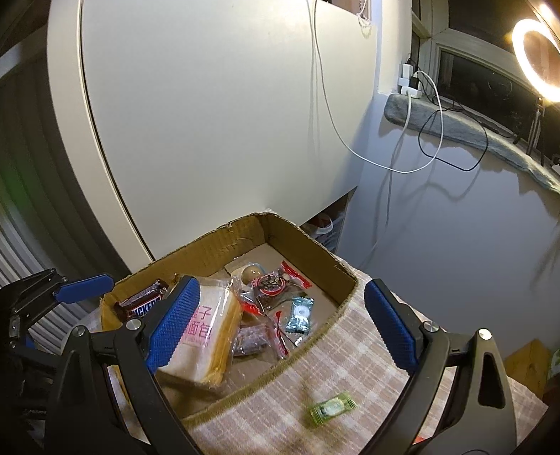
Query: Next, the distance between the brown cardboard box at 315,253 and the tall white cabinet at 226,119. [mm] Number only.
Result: 213
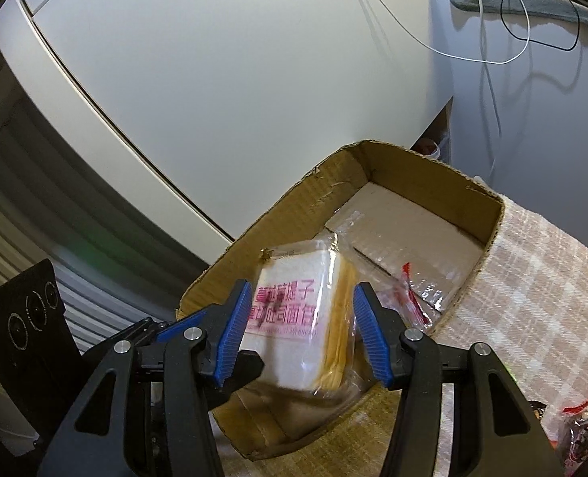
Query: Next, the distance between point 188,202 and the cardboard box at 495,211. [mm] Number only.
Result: 286
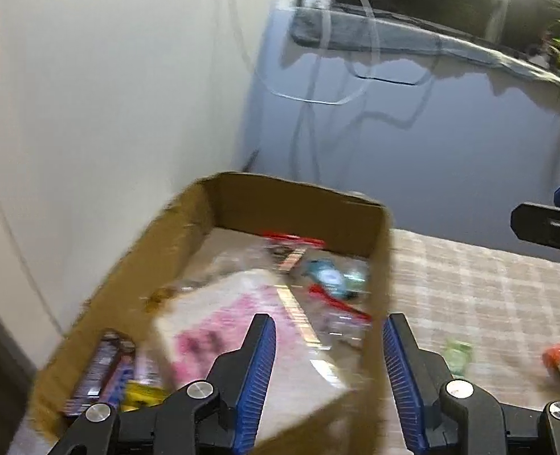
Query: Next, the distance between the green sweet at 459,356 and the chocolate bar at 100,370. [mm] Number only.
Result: 251
